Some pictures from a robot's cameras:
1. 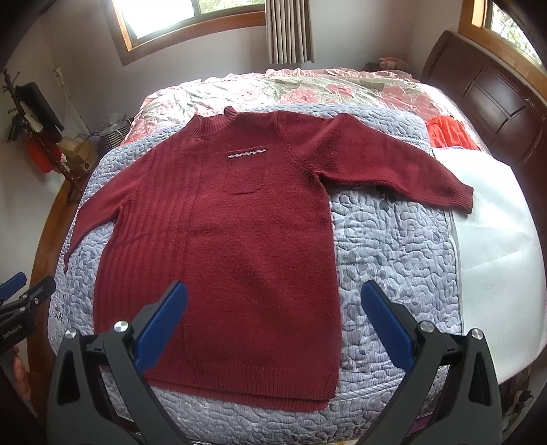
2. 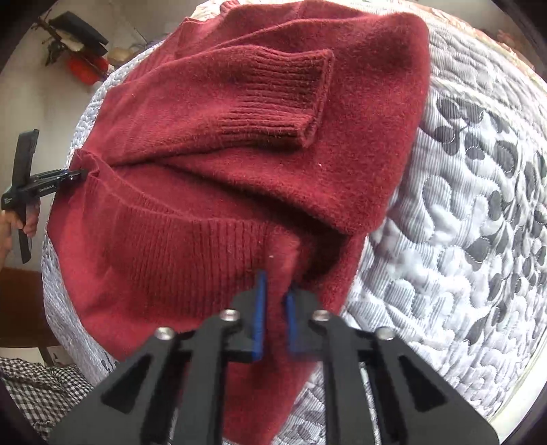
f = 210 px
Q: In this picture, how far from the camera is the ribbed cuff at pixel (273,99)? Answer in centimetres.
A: Roughly 12.4 centimeters.
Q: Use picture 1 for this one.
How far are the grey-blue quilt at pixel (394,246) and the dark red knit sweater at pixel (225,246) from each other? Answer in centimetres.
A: Around 29.1 centimeters.
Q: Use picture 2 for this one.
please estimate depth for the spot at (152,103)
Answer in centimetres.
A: It's about 18.5 centimeters away.
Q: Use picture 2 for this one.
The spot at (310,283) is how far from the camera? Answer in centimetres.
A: Somewhere near 11.4 centimeters.
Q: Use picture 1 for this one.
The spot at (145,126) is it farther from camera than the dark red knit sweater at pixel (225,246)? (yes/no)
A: yes
